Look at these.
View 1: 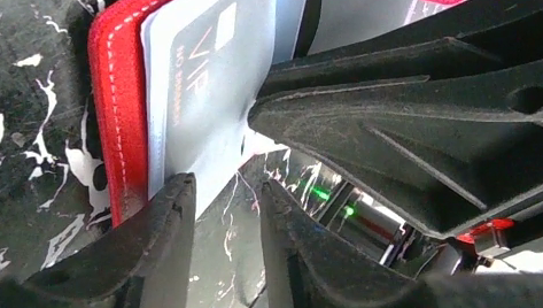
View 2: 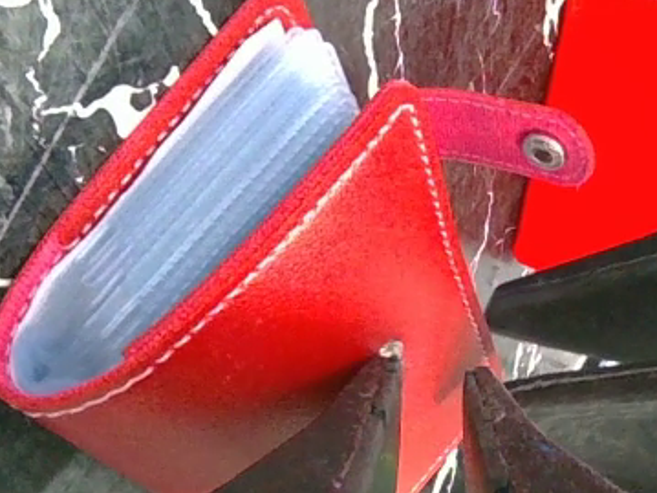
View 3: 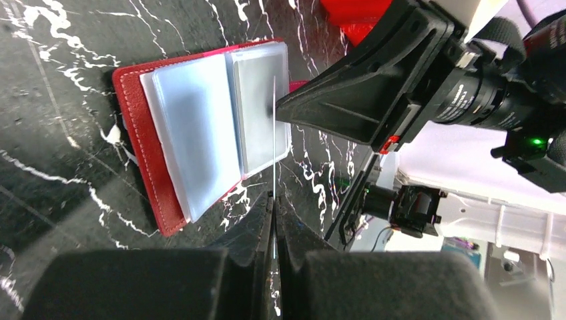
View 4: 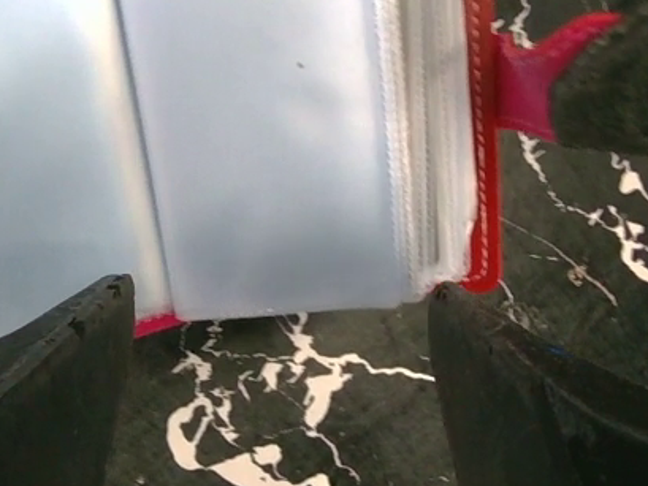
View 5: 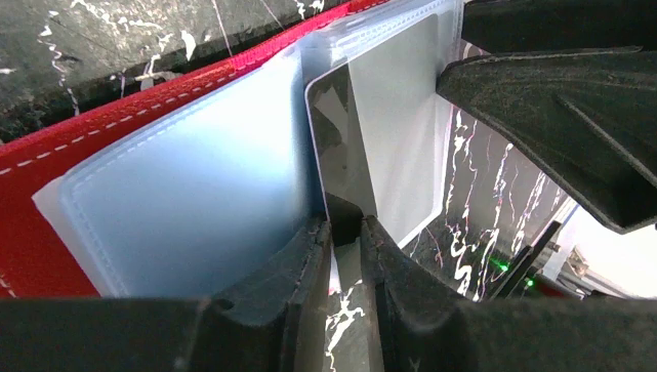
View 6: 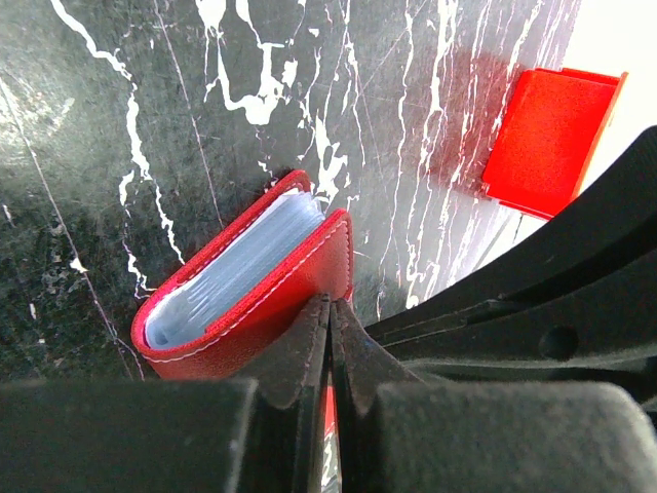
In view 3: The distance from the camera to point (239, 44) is 21.3cm.
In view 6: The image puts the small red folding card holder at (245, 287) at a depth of 12.6cm.
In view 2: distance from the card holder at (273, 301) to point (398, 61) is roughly 8.5cm
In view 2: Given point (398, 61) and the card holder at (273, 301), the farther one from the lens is point (398, 61).
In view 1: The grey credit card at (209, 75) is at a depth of 13.4cm.
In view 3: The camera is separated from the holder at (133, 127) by 14.9cm.
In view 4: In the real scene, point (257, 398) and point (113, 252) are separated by 6.6cm, point to point.
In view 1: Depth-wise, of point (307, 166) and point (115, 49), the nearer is point (115, 49).
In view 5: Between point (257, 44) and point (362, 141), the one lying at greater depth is point (362, 141).
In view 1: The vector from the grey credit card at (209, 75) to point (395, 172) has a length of 7.8cm.
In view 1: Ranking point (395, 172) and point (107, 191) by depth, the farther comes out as point (395, 172).
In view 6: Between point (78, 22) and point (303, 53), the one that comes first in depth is point (78, 22).
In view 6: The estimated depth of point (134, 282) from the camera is 11.3cm.
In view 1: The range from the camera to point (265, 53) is 16.0cm.
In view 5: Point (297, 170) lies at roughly 12.0cm from the camera.
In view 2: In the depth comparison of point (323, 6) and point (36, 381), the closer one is point (36, 381).
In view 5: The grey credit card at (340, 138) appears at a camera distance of 12.1cm.
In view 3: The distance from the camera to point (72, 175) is 13.9cm.
